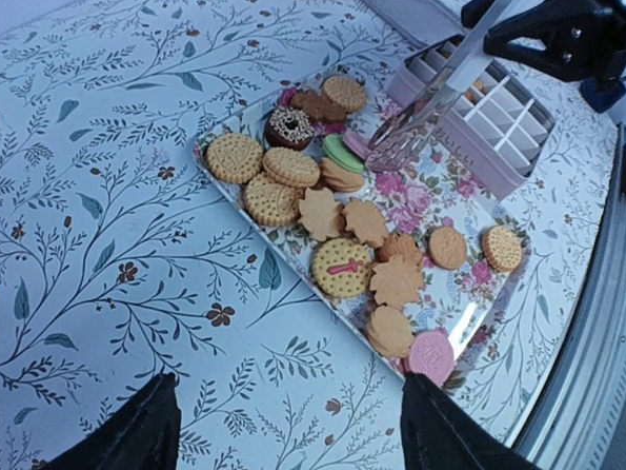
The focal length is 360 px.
### To back away from the pink cookie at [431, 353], should the gripper move toward the left or right side of the image?
left

### With the camera's leftward direction counted as positive, is the sideways correction the gripper needs to line up with the pink cookie positive or negative?
negative

